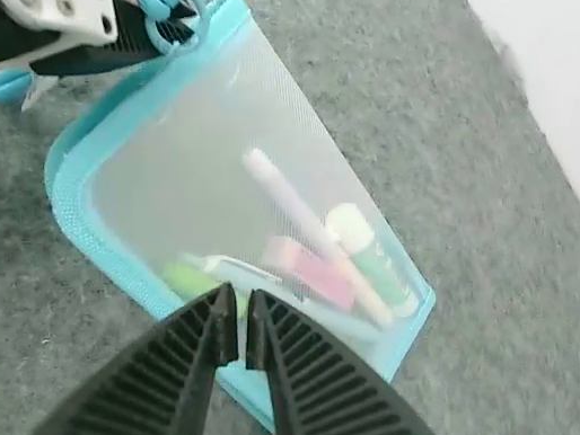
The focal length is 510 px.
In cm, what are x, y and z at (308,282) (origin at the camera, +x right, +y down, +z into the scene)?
(1.1, 3.8, 30.0)

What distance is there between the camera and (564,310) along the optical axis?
395 mm

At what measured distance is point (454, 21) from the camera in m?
0.457

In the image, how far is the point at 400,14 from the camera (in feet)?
1.390

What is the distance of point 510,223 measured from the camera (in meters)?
0.397

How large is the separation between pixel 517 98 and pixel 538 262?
15.5cm

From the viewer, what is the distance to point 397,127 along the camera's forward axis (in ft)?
1.231

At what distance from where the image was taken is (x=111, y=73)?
0.285 metres

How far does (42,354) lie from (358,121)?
0.244 metres

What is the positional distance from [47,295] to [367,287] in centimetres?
18.1

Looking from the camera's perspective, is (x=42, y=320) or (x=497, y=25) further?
(x=497, y=25)

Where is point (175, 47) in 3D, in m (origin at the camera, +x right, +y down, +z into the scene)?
(-0.042, -0.062, 0.186)

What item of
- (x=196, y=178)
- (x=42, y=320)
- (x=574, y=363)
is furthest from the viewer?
(x=574, y=363)

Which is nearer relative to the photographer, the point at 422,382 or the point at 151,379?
the point at 151,379

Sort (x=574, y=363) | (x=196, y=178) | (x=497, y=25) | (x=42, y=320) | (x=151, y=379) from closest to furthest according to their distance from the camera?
(x=151, y=379), (x=42, y=320), (x=196, y=178), (x=574, y=363), (x=497, y=25)

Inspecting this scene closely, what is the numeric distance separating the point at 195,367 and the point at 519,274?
34.0cm

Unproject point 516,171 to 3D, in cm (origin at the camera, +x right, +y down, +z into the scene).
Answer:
(18.6, -3.8, 42.2)

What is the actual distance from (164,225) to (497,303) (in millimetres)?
240

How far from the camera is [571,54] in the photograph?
463 millimetres

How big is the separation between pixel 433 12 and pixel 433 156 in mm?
149

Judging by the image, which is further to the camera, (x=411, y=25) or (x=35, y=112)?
(x=411, y=25)

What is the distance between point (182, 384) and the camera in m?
0.097

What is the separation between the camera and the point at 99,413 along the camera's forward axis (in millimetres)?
85
